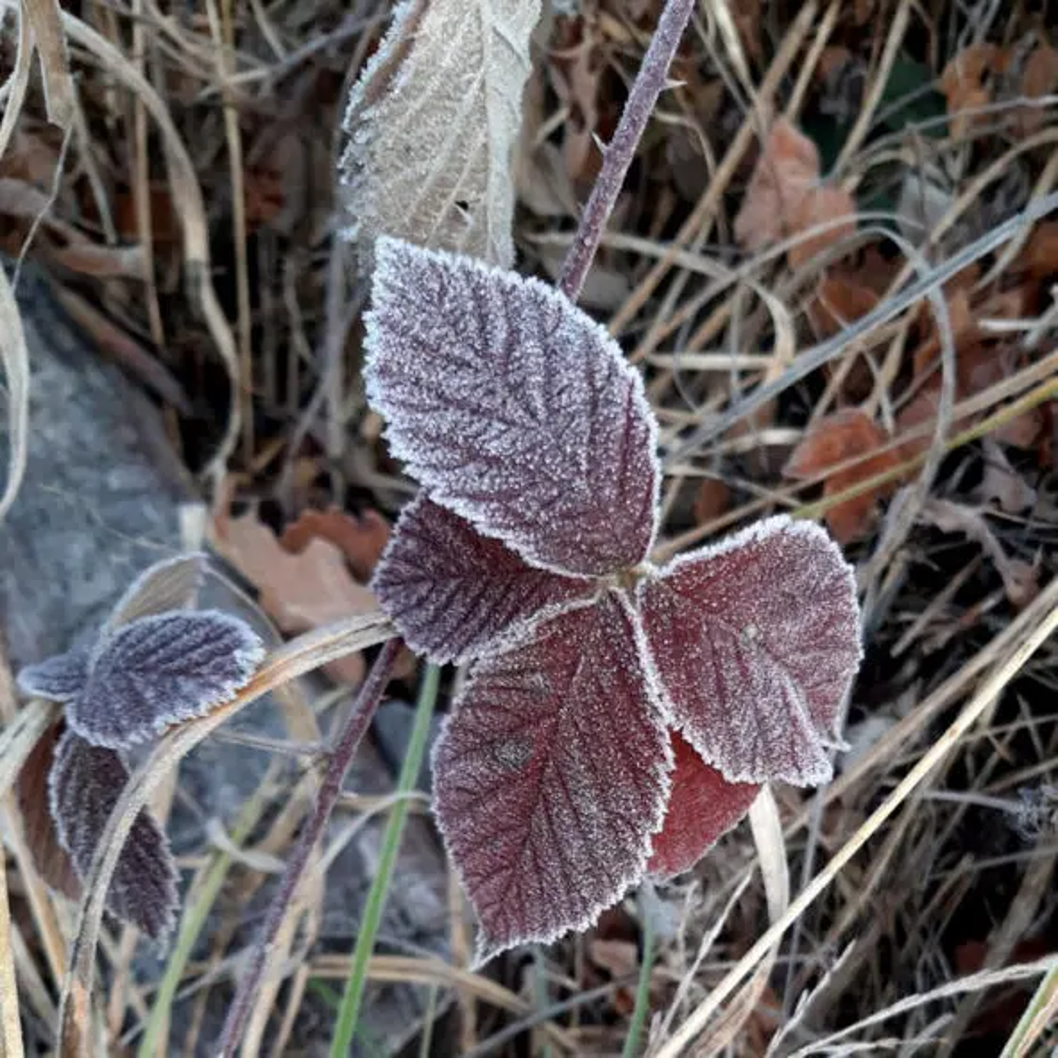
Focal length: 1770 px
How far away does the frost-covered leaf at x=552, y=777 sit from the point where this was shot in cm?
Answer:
approximately 28.3 centimetres
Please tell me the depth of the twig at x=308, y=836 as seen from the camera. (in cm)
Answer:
approximately 30.6 centimetres
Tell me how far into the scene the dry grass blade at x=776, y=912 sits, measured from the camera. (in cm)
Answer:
approximately 32.1 centimetres
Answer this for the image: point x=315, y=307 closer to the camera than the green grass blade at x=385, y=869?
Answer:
no
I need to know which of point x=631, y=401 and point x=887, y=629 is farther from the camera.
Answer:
point x=887, y=629
